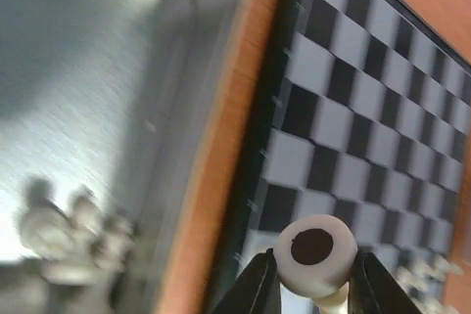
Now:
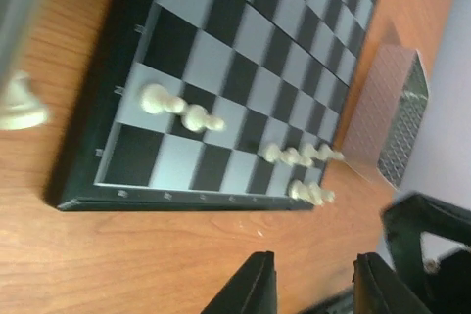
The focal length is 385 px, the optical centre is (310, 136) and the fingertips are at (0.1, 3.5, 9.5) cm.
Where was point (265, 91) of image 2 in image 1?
[368, 222]
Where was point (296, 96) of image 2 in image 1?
[399, 217]
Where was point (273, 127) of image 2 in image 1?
[381, 255]
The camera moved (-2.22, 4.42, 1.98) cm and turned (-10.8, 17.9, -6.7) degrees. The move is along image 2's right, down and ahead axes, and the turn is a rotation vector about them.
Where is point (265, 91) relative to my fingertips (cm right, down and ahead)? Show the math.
In image 1: (368, 222)
Lens distortion: small
With the camera's turn undone = (368, 222) rotated by (10.8, -17.9, 6.7) degrees = (241, 147)
Shift in y = 147 - 91 = 56 px
Pixels from centre = 147 - 136 = 11 px
Depth = (focal length * move down - pixels from centre * move ahead) / shift = (385 * 4.42 - 11 * 1.98) / 56 = (1701.7 - 21.78) / 56 = 1679.92 / 56 = 30.0 cm
Right of the camera = (x - centre x) * depth / focal length = (265 - 310) * 30.0 / 385 = -3.5 cm
Down from the camera = (y - centre y) * depth / focal length = (91 - 136) * 30.0 / 385 = -3.5 cm
Offset = (right, down, depth) - fingertips = (-3.5, -3.5, 30.0) - (0.1, 3.5, 9.5) = (-3.6, -7.0, 20.5) cm
Between the fingers? no
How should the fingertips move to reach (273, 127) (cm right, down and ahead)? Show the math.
In image 1: (381, 255)
Lens distortion: small
With the camera's turn undone = (381, 255) rotated by (10.8, -17.9, 6.7) degrees = (250, 179)
Shift in y = 179 - 127 = 52 px
Pixels from centre = 179 - 136 = 43 px
Depth = (focal length * move down - pixels from centre * move ahead) / shift = (385 * 4.42 - 43 * 1.98) / 52 = (1701.7 - 85.14) / 52 = 1616.56 / 52 = 31.1 cm
Right of the camera = (x - centre x) * depth / focal length = (273 - 310) * 31.1 / 385 = -3.0 cm
Down from the camera = (y - centre y) * depth / focal length = (127 - 136) * 31.1 / 385 = -0.7 cm
Offset = (right, down, depth) - fingertips = (-3.0, -0.7, 31.1) - (0.1, 3.5, 9.5) = (-3.1, -4.2, 21.6) cm
Between the fingers? no
